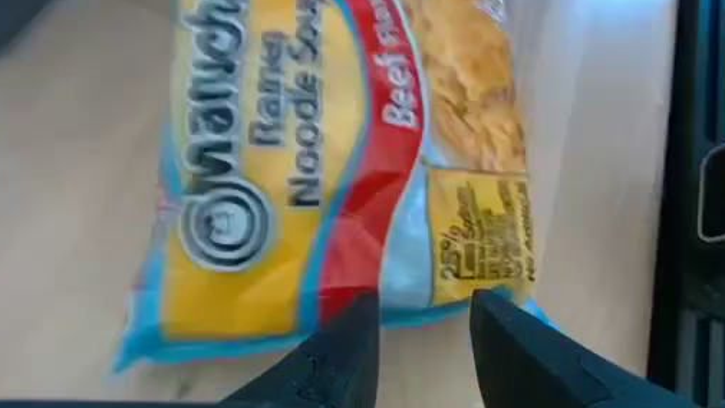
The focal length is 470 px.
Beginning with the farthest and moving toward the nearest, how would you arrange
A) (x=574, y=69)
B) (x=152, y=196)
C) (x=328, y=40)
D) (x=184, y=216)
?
(x=574, y=69)
(x=152, y=196)
(x=328, y=40)
(x=184, y=216)

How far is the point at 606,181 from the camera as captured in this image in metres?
0.192

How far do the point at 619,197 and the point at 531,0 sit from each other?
102 millimetres

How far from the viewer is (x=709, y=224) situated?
0.560ft

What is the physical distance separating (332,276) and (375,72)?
62mm

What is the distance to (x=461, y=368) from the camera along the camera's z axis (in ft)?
0.530

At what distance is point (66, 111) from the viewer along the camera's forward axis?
0.167 metres

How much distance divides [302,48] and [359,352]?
9.3 centimetres

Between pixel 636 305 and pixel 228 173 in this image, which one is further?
pixel 636 305

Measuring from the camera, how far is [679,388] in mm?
166

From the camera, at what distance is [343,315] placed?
89 mm

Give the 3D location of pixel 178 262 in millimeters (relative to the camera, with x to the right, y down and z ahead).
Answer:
(-44, 14, 113)

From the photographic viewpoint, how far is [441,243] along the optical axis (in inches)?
5.14

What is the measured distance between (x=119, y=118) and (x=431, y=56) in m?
0.112

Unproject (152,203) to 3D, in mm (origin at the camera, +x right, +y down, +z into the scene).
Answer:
(-72, 0, 161)

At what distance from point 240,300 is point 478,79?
102 mm

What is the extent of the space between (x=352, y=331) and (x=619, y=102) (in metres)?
0.187

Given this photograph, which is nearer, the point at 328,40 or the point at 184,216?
the point at 184,216

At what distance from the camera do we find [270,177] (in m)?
0.122

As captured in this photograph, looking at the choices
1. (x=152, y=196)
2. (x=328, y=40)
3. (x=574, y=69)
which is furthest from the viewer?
(x=574, y=69)

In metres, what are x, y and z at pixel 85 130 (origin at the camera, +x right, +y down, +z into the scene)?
(-0.097, -0.026, 0.166)

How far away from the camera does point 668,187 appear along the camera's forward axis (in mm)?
202
